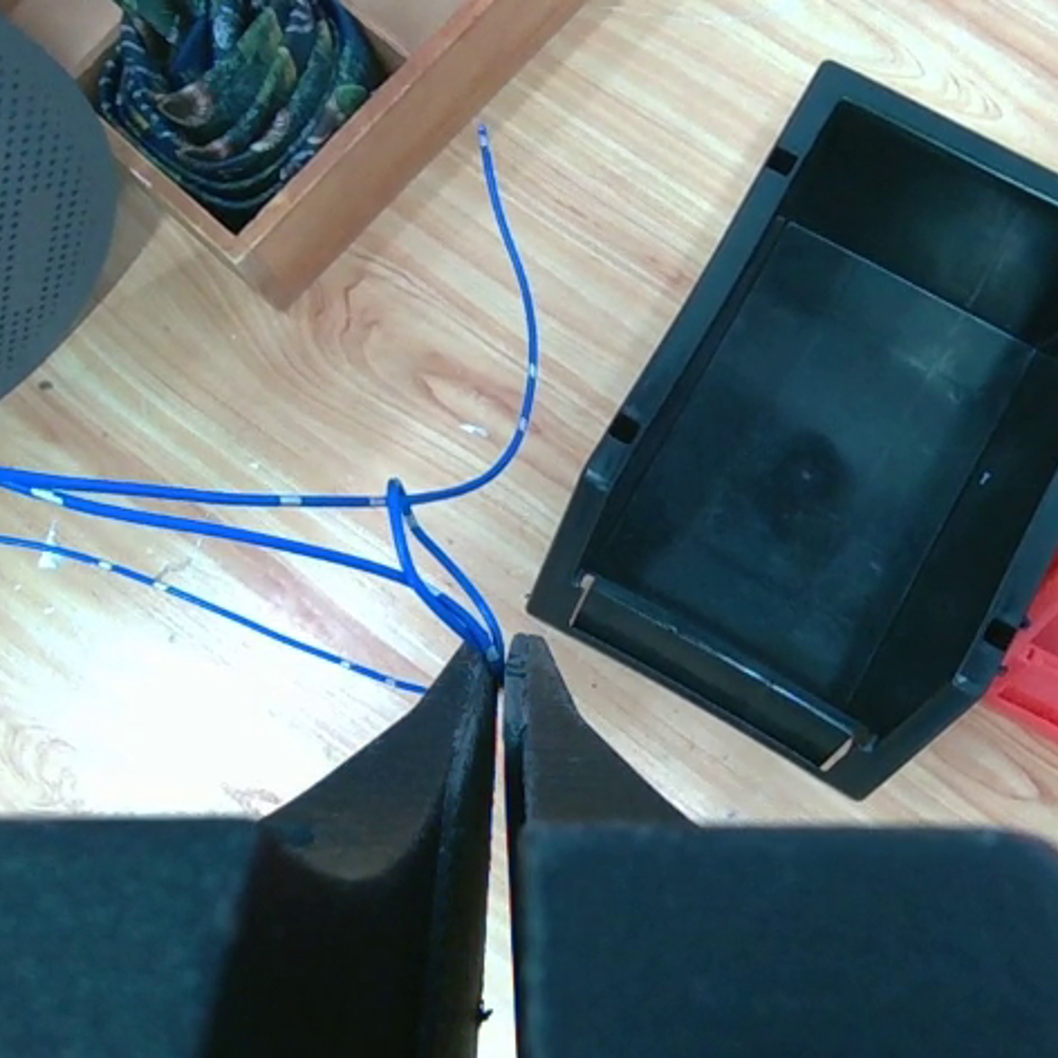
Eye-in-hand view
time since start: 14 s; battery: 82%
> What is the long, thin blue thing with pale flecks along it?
A blue cord
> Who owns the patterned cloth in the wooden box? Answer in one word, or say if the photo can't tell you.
Unknown
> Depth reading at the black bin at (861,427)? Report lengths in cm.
Approx. 33.7 centimetres.
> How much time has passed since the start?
14 seconds
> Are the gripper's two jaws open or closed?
The jaws are nearly closed, with their tips almost touching.
